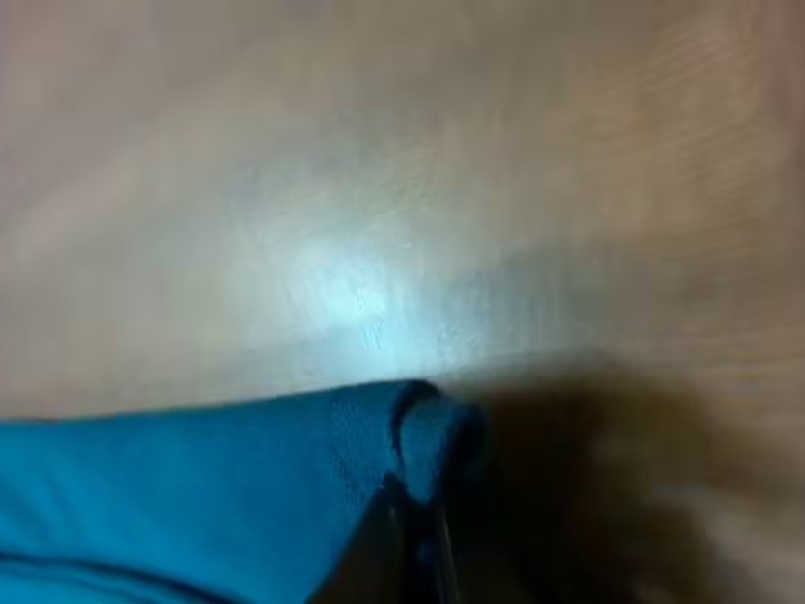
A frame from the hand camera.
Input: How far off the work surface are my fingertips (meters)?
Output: Approximately 0.030 m.
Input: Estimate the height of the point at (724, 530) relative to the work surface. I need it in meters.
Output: Approximately 0.000 m.
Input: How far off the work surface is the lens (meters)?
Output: Approximately 0.109 m.
